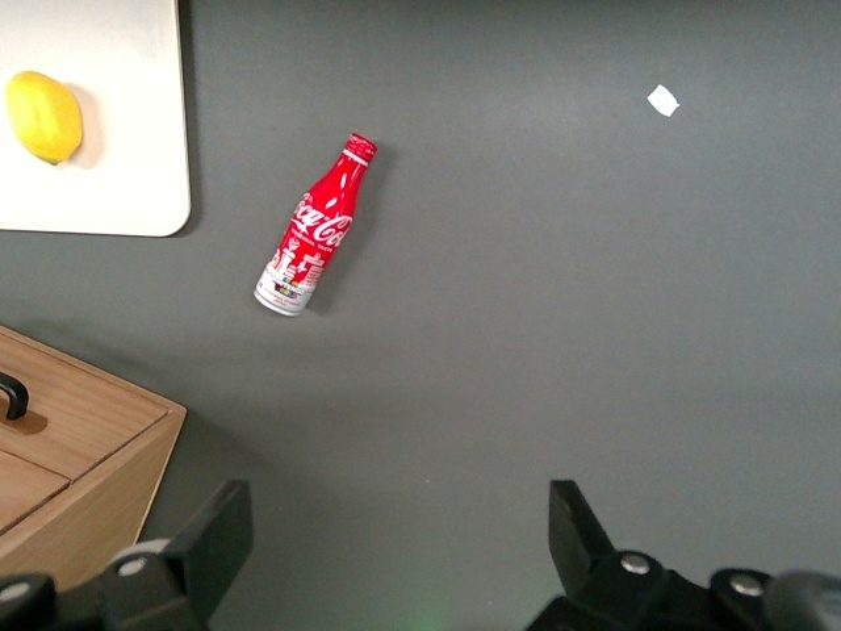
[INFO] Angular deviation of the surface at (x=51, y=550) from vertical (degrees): 0
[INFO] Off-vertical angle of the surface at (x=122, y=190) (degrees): 88
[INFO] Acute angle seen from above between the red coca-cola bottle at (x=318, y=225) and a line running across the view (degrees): 59
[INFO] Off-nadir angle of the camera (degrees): 13
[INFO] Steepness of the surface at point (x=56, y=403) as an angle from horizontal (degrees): 90
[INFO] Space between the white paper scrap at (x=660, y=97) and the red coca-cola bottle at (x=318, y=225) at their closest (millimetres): 268
